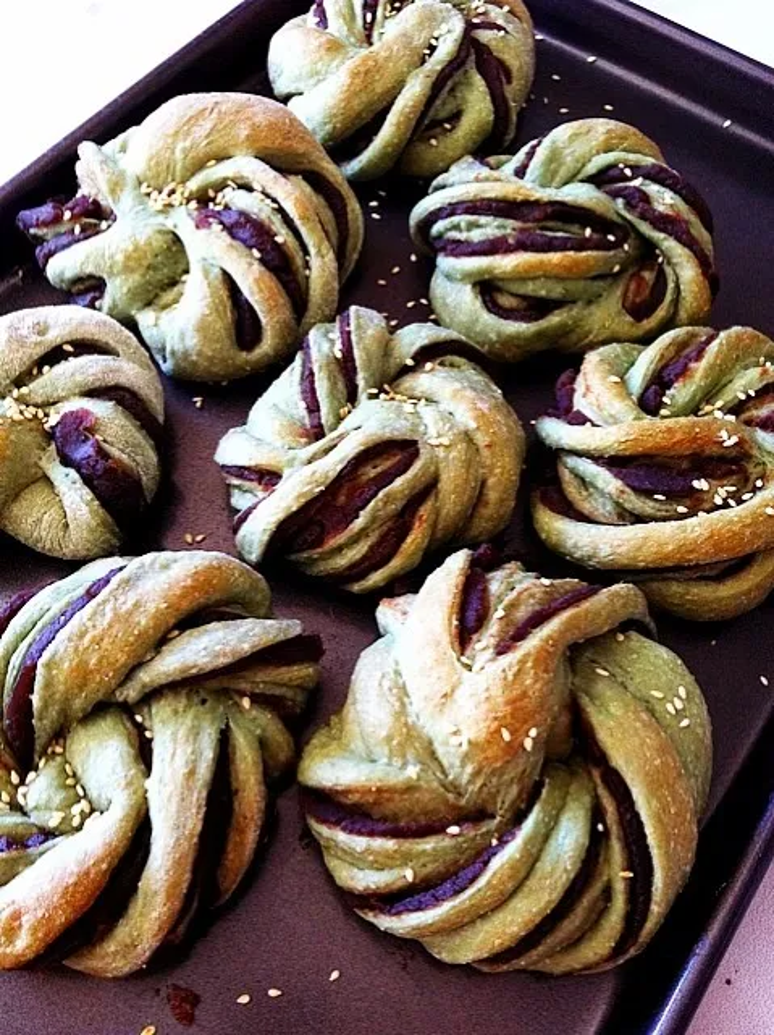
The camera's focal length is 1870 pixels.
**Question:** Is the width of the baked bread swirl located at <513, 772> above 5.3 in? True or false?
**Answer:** False.

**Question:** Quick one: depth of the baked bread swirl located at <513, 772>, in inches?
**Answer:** 17

